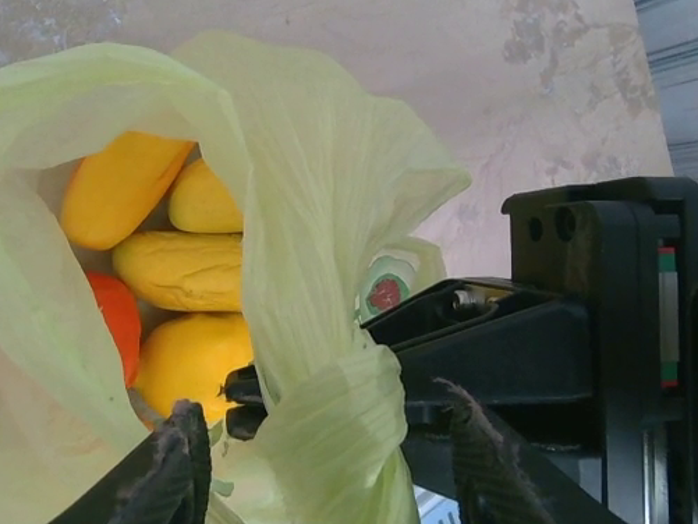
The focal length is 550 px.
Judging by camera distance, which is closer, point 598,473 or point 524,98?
point 598,473

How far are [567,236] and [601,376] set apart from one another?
3.2cm

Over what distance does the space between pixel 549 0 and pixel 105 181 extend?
0.455 meters

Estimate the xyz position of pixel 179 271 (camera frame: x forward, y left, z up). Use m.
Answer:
(0.315, 0.100, -0.005)

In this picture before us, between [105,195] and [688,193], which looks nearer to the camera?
[688,193]

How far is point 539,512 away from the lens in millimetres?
66

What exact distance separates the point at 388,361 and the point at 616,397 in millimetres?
48

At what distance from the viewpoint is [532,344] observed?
116 mm

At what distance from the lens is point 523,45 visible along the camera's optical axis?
50.8cm

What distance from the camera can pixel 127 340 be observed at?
1.011 feet

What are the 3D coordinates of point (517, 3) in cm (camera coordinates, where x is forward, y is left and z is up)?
(50.2, -15.7, 24.1)

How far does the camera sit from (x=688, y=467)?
118 mm

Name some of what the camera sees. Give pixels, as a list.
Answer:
- handle strip (298, 312)

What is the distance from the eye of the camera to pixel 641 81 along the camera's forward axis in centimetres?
60.7

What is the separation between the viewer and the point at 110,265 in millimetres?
327

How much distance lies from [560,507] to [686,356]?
69 millimetres

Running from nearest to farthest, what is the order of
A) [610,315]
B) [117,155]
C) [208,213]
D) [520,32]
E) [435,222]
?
[610,315] < [117,155] < [208,213] < [435,222] < [520,32]

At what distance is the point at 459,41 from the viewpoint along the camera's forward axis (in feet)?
1.529
